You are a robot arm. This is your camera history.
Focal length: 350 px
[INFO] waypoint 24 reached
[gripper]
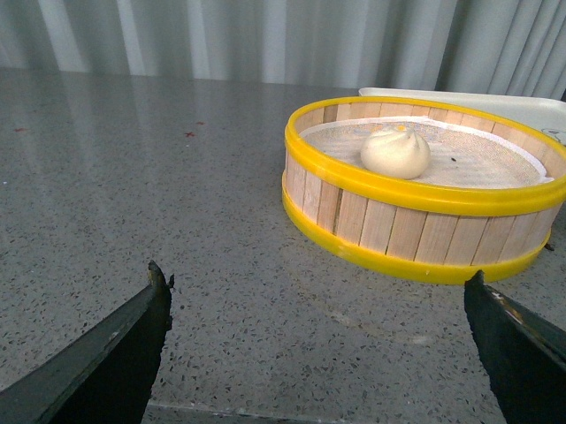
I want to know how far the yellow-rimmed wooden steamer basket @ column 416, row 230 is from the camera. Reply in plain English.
The camera is separated from the yellow-rimmed wooden steamer basket @ column 416, row 230 by 0.208 m.
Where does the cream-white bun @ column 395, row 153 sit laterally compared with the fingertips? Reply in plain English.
The lateral move that lines the hand up with the cream-white bun @ column 395, row 153 is 0.080 m right.
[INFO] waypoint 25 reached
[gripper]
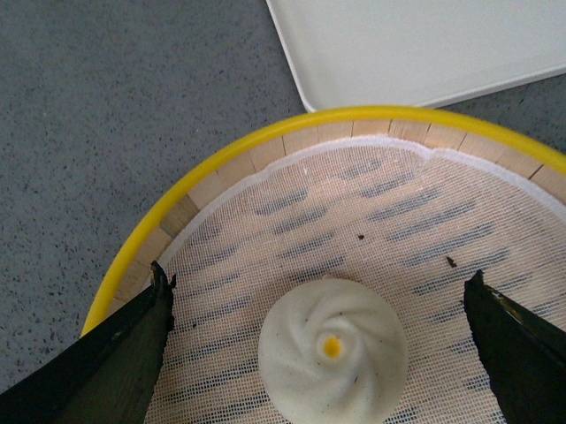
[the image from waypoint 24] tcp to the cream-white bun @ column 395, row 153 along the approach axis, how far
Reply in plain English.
The approach depth from the fingertips to the cream-white bun @ column 395, row 153 is about 0.189 m.
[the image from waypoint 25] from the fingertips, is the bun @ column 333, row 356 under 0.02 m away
No.
